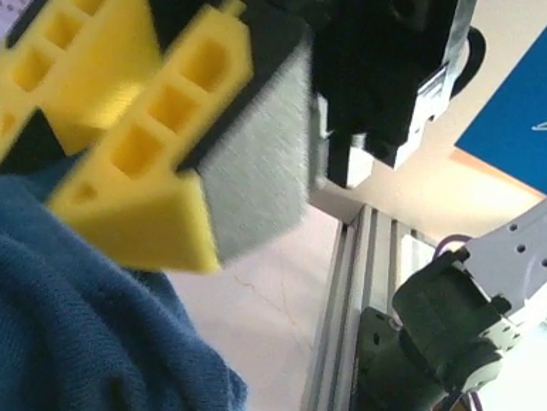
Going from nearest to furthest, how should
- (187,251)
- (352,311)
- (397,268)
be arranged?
(187,251) → (352,311) → (397,268)

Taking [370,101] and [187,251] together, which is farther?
[370,101]

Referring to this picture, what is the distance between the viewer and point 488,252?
415 millimetres

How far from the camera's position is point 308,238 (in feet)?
2.103

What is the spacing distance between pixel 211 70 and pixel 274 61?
0.65 inches

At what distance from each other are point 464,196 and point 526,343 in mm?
193

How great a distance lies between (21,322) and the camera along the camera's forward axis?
8.1 centimetres

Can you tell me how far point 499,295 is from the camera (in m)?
0.400

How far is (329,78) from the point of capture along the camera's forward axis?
142 millimetres

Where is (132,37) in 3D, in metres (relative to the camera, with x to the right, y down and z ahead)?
(-0.036, -0.043, 0.142)

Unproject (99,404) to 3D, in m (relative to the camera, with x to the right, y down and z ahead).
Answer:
(-0.026, 0.030, 0.080)

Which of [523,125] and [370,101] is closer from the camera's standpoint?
[370,101]

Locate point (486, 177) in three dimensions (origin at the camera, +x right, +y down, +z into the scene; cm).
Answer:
(26.2, -3.3, 72.4)

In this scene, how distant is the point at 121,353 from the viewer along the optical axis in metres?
0.081

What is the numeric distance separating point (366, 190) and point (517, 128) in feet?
0.625

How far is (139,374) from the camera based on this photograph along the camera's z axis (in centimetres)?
8.2

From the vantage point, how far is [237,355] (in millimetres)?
458

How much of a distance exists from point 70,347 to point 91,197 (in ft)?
0.138

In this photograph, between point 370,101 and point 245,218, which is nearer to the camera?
point 245,218

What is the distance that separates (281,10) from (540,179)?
2.222ft

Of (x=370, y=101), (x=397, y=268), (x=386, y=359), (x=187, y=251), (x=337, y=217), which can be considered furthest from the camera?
(x=337, y=217)

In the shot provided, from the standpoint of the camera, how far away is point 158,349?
0.082 metres

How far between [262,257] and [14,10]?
462 millimetres
